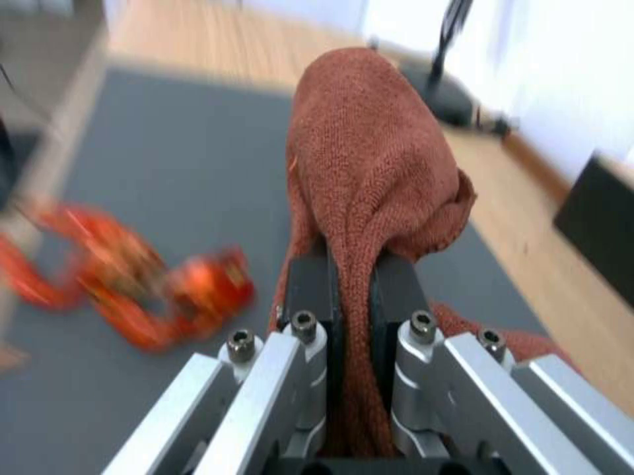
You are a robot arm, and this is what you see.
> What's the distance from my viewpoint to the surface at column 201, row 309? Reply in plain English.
7.7 inches.
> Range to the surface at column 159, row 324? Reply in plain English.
I'd say 7.4 inches.
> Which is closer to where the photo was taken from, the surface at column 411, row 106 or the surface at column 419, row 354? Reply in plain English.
The surface at column 419, row 354 is nearer the lens.
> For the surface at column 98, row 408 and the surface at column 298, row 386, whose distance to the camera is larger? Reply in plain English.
My answer is the surface at column 98, row 408.
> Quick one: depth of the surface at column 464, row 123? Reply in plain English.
Maybe 23.3 inches.
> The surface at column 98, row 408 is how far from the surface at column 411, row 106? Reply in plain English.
Around 7.3 inches, point to point.
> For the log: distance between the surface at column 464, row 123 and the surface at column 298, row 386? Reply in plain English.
~24.0 inches
